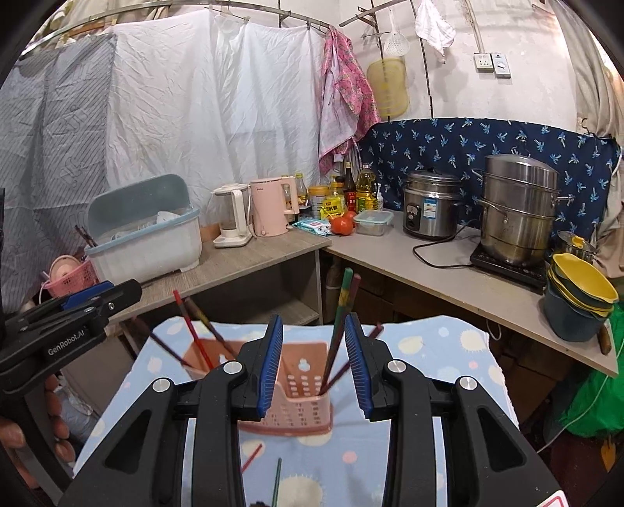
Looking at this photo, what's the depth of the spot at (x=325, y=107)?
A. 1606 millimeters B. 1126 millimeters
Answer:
B
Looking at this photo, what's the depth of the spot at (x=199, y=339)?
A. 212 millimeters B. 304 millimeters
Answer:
B
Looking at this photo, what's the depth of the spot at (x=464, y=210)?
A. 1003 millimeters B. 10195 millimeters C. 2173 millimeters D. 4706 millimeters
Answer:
A
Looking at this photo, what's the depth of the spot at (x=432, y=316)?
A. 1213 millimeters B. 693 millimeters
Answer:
B
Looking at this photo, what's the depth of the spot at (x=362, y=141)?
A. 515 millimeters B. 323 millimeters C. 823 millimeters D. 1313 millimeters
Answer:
D
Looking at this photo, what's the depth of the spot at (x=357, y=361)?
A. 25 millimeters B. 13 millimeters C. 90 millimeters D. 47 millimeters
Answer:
C
